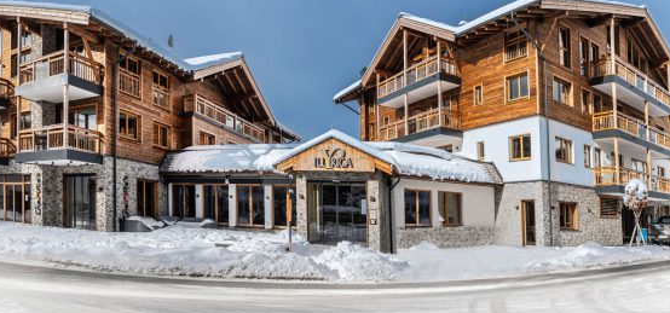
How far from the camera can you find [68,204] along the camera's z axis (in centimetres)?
2484

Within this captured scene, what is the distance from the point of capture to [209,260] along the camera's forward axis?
13.7 m

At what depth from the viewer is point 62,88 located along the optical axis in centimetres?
2275

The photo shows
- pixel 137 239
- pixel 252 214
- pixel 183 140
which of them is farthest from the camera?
pixel 183 140

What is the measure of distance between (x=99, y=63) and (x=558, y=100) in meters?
22.4

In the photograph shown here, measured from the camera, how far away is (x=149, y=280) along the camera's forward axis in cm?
1180

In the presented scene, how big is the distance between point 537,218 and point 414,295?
16.1m

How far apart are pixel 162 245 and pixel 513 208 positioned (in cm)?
1686

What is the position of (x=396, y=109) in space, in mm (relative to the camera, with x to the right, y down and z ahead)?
(4050, -3148, 34497)

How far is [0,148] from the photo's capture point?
26617mm

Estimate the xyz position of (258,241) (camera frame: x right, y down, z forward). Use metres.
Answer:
(-2.91, 3.20, 19.39)

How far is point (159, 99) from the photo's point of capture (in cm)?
2805

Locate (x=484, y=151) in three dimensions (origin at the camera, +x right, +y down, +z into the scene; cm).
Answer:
(776, -26, 2723)

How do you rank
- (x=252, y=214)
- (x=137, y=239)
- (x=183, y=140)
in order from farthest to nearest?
(x=183, y=140) → (x=252, y=214) → (x=137, y=239)

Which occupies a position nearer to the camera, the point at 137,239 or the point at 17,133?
the point at 137,239

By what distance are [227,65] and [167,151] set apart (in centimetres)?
753

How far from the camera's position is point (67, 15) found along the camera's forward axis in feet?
72.8

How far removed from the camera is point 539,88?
2491 centimetres

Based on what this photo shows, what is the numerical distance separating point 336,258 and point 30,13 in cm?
1902

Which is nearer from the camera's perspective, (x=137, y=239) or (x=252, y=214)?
(x=137, y=239)

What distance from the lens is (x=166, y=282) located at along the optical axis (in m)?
11.7

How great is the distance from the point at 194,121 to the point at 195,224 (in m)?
7.16
